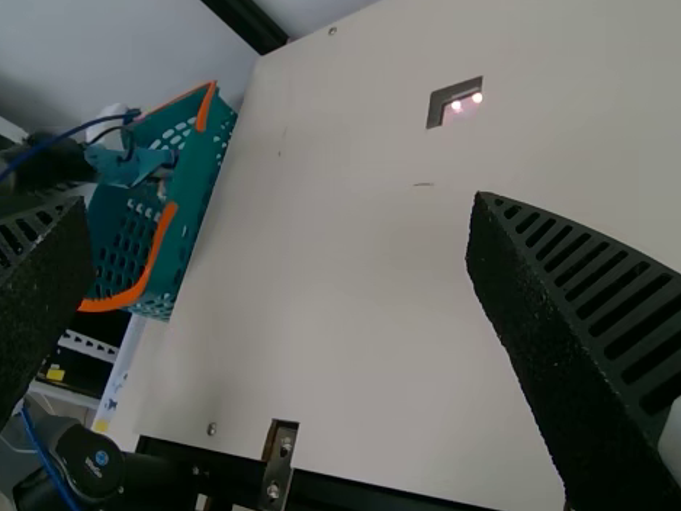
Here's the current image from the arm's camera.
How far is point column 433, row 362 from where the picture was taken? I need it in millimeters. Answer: Roughly 485 mm from the viewpoint.
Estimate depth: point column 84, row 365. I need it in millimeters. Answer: Approximately 1453 mm.
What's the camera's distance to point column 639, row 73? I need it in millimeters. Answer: That's 473 mm.
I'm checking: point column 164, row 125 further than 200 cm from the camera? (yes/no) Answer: no
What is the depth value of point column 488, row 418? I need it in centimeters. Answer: I'd estimate 44 cm.
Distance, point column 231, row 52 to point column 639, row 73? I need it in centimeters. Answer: Around 71 cm.
